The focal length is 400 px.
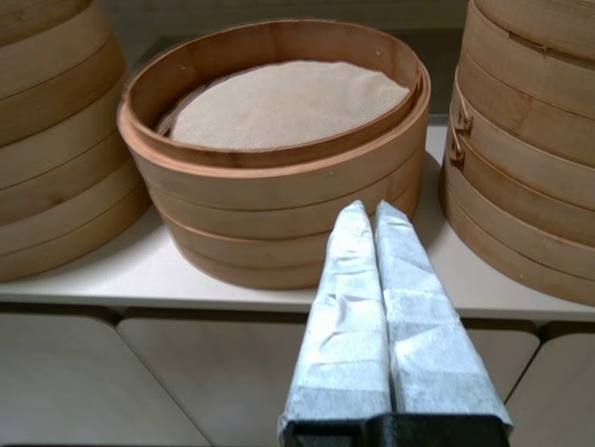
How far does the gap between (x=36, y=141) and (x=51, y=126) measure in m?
0.017

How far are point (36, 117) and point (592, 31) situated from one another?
391 millimetres

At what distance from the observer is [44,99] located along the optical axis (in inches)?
13.36

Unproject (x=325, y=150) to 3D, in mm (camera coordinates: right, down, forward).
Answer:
(20, -51, 281)

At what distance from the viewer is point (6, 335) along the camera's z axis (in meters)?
0.460

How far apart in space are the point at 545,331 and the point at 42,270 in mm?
477

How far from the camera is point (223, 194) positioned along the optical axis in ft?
0.965

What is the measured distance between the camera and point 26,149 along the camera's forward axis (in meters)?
0.344

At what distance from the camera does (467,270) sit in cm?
34.4

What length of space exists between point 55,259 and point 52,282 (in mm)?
23

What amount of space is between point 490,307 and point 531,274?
0.043 meters

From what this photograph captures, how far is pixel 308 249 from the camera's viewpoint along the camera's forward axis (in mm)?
331

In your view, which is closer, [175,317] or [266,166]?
[266,166]

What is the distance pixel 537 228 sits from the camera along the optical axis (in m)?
0.284

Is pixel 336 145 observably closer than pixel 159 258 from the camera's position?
Yes

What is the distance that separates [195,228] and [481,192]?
238 millimetres

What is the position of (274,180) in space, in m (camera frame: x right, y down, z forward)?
(-0.015, -0.030, 0.278)

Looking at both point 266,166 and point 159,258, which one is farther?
point 159,258

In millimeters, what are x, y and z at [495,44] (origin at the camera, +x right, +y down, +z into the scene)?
(133, -121, 256)

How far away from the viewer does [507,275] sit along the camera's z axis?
33.2 cm

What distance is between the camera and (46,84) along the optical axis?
1.104ft
